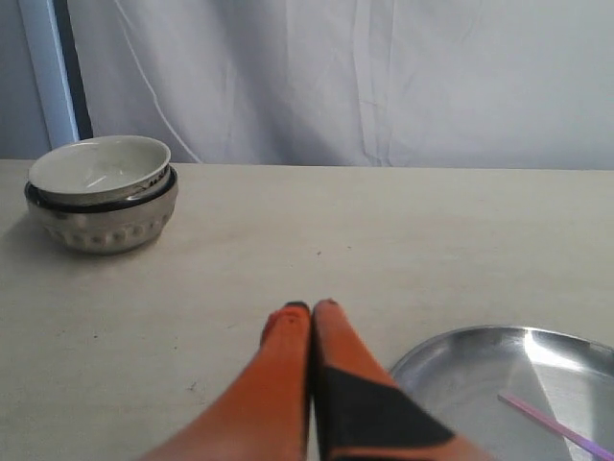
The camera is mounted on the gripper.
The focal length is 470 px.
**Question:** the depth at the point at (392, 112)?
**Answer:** 0.726 meters.

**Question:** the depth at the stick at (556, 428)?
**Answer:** 0.320 meters.

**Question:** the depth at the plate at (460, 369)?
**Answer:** 0.355 meters.

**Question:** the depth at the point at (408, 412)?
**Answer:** 0.070 meters.

